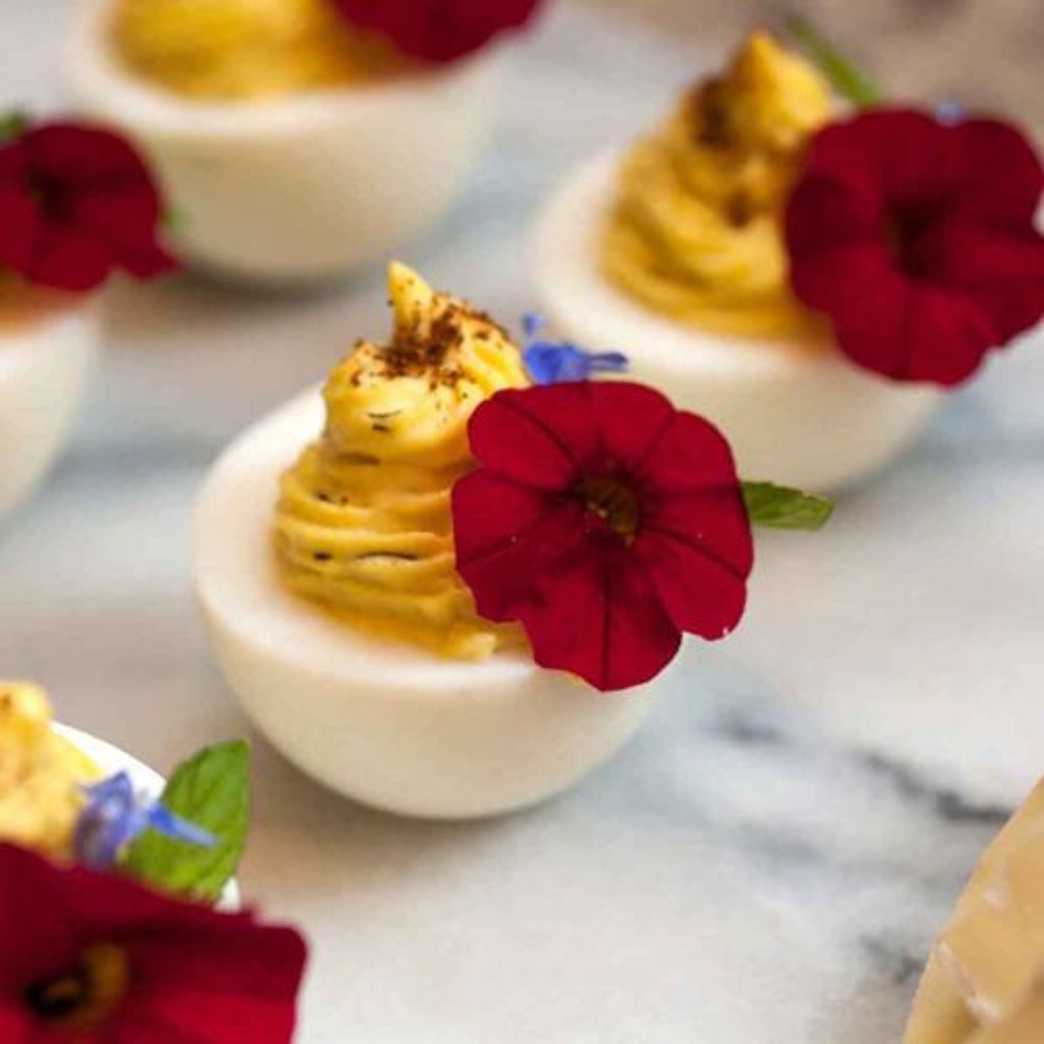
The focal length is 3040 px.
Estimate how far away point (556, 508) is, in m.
0.316
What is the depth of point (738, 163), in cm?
37.6
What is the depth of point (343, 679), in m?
0.318
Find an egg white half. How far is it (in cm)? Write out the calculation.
Location: (374, 679)
Endpoints: (195, 533), (554, 792)
Size in the image = sqrt((554 - 195)**2 + (792 - 533)**2) = 443 px
True size ~ 4.7 cm
Depth = focal length * true size / size in the image = 3040 * 4.7 / 443 = 32.3 cm
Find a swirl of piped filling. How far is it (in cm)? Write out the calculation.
Location: (397, 475)
Endpoints: (368, 629), (426, 287)
Size in the image = sqrt((426 - 368)**2 + (629 - 287)**2) = 347 px
True size ~ 3.7 cm
Depth = focal length * true size / size in the image = 3040 * 3.7 / 347 = 32.4 cm
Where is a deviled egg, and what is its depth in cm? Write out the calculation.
Location: (387, 587)
Endpoints: (391, 270), (449, 817)
Size in the image = sqrt((449 - 391)**2 + (817 - 270)**2) = 550 px
True size ~ 5.9 cm
Depth = focal length * true size / size in the image = 3040 * 5.9 / 550 = 32.6 cm
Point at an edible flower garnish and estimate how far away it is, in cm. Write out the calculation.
Location: (608, 527)
Endpoints: (475, 472), (746, 581)
Size in the image = sqrt((746 - 475)**2 + (581 - 472)**2) = 292 px
True size ~ 3.0 cm
Depth = focal length * true size / size in the image = 3040 * 3.0 / 292 = 31.2 cm
